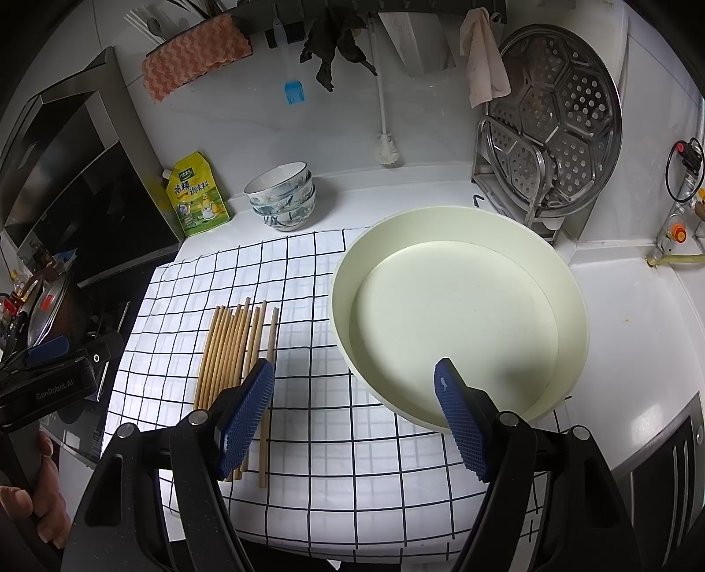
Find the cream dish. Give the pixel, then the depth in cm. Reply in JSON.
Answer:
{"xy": [458, 326], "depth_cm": 29.6}

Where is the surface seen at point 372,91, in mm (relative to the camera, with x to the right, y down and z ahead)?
(32, -372, 376)

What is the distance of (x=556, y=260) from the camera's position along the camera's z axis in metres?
0.268

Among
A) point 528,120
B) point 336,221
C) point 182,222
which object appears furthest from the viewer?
point 182,222

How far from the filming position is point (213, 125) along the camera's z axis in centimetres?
39.6

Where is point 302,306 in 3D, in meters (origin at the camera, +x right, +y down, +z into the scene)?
(-0.072, 0.009, 0.374)

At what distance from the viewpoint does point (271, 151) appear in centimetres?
46.3

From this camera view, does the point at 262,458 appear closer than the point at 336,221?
Yes

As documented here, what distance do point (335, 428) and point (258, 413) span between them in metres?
0.203

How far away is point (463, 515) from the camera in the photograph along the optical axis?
0.188 m

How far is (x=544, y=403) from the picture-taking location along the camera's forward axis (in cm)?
19.7

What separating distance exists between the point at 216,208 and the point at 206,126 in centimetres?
18.8

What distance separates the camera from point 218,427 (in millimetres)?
69

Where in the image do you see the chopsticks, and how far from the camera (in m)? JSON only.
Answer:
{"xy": [229, 348], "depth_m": 0.345}

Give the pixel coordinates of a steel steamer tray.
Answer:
(555, 119)

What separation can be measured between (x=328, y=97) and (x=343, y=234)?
26.3 cm

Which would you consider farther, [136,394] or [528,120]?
[136,394]

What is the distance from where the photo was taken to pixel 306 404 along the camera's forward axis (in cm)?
29.2

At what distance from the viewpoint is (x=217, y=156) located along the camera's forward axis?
1.486 ft

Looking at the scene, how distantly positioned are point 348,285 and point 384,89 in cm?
36.7
